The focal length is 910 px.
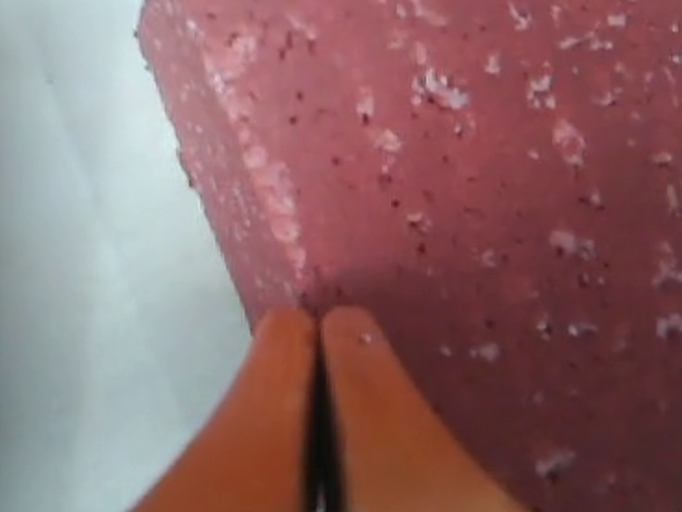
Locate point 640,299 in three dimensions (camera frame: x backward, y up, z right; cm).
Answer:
(-14.3, -0.6, 4.5)

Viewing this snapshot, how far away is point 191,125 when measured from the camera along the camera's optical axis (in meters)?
0.154

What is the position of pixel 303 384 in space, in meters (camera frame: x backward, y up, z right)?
(-0.097, -0.013, -0.004)

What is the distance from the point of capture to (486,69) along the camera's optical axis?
0.141 meters

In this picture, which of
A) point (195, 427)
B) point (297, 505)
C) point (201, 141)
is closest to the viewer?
point (297, 505)

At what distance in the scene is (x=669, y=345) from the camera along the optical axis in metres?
0.143

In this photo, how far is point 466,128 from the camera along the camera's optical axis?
13.9cm

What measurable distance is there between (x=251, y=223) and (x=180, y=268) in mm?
38

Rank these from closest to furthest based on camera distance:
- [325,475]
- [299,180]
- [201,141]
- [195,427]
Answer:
[325,475], [299,180], [201,141], [195,427]

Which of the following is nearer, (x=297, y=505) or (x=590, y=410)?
(x=297, y=505)

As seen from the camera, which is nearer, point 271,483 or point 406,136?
point 271,483

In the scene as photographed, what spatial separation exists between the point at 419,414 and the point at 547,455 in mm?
50

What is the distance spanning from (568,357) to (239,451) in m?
0.068

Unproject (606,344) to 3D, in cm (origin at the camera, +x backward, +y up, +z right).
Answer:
(-14.0, -1.3, 3.9)

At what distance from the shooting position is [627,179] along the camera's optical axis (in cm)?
14.5

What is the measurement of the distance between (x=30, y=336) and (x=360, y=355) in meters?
0.085

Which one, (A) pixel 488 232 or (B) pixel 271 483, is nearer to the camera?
(B) pixel 271 483

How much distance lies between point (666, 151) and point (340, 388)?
80mm

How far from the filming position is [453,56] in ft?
0.458

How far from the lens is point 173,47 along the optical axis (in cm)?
14.5

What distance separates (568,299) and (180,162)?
78 mm

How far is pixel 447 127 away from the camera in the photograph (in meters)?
0.138

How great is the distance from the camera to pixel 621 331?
0.464ft
